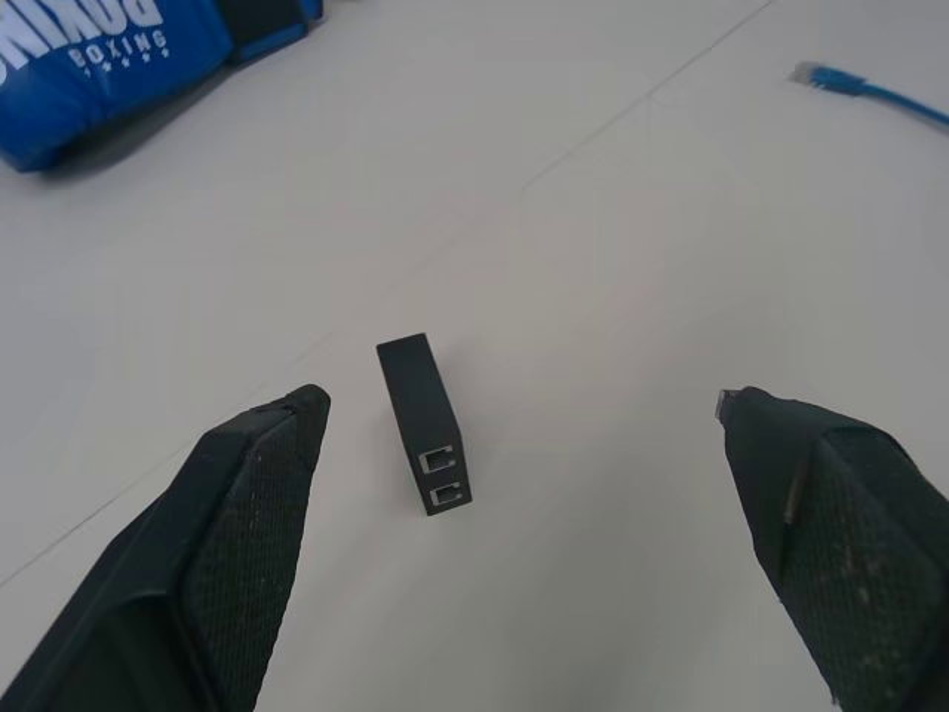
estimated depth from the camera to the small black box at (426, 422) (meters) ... 0.18
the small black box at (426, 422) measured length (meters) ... 0.06
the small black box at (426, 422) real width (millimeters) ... 17
